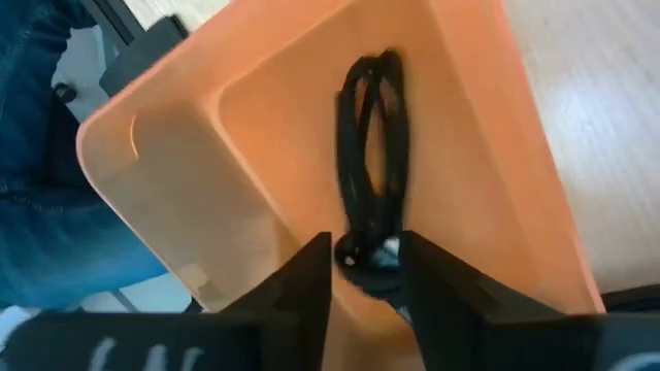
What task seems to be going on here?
Picking up or placing a black cable-like item

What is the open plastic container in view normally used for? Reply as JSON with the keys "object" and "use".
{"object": "plastic bin", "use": "holding and storing items"}

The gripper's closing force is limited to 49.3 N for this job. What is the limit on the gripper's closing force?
49.3 N

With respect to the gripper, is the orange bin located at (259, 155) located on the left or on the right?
Left

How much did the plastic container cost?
I can't tell its price from the photo.

